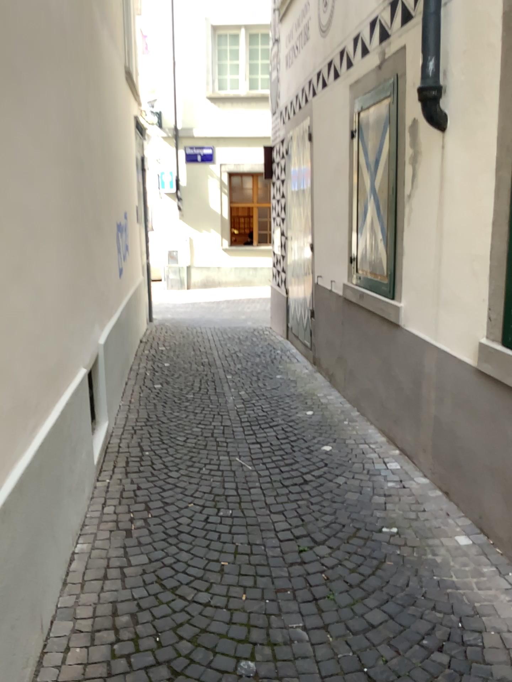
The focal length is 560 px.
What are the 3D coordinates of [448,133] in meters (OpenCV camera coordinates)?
(1.06, -1.11, 3.11)

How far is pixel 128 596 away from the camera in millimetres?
2461

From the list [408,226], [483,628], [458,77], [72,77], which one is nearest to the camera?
[483,628]

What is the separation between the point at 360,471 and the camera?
3.78 meters

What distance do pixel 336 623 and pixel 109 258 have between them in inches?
134

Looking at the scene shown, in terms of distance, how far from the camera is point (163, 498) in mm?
3395

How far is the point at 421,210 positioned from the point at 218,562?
7.85ft

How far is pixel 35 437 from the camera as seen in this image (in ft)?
6.78

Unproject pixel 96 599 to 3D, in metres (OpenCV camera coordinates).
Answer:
(-0.68, 1.15, 2.43)

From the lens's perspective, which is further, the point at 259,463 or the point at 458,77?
the point at 259,463

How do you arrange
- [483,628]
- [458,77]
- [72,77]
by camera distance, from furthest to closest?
1. [72,77]
2. [458,77]
3. [483,628]

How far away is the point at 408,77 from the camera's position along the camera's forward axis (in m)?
3.53

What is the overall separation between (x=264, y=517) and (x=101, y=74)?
12.4 ft

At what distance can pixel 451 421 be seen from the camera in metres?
3.25

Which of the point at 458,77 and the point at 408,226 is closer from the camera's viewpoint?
the point at 458,77

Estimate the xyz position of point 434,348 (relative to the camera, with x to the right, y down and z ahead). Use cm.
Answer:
(109, 9, 342)

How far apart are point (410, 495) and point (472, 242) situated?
5.04 feet

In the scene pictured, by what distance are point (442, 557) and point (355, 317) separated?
8.08ft

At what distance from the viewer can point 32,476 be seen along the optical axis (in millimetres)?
2035

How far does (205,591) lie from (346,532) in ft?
2.88

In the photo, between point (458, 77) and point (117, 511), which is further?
point (117, 511)

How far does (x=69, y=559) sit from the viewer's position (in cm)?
267

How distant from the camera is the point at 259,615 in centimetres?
239
